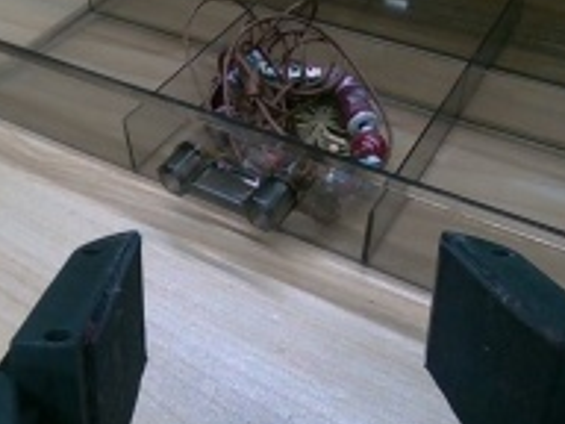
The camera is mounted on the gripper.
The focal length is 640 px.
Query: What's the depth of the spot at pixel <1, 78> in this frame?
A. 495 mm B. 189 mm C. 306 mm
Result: B
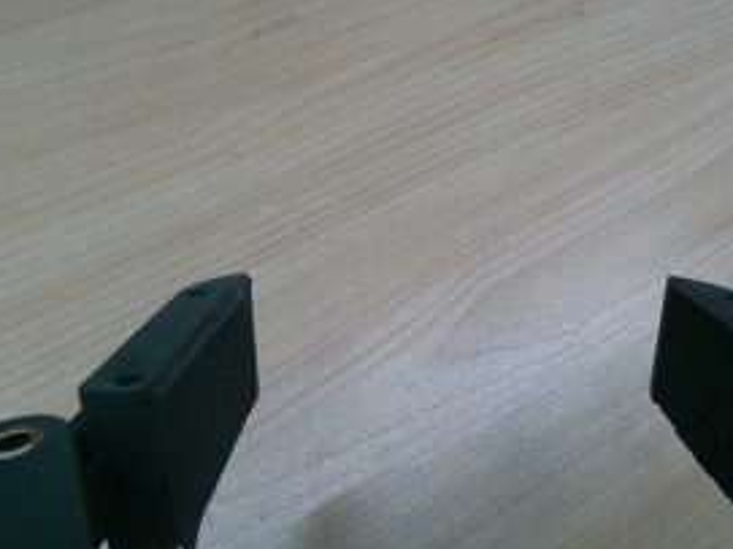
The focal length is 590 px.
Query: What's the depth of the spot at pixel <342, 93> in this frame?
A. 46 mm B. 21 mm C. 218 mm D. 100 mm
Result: C
